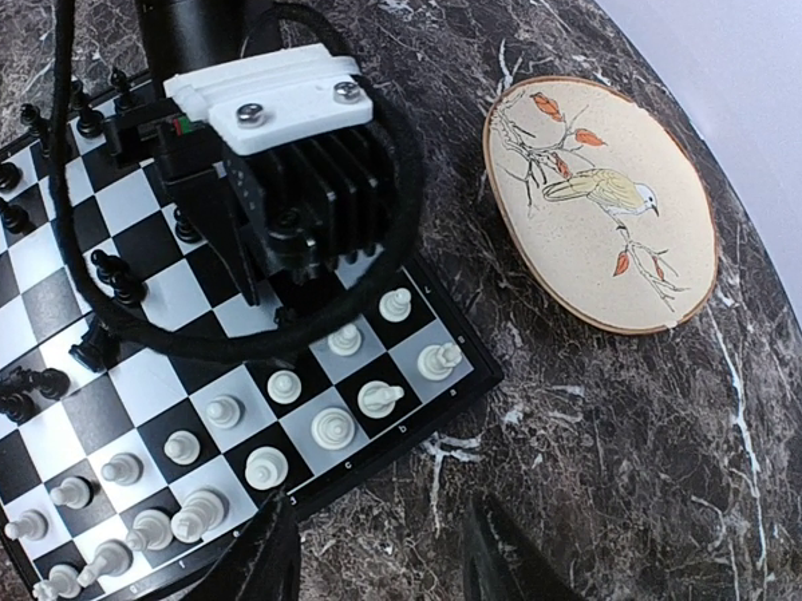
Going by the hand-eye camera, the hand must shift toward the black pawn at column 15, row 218 up.
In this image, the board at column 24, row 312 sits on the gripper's left.
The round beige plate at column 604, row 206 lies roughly 10.6 in from the fingertips.
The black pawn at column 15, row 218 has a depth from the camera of 8.0 in.
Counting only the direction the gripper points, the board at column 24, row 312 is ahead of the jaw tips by 4.2 in.
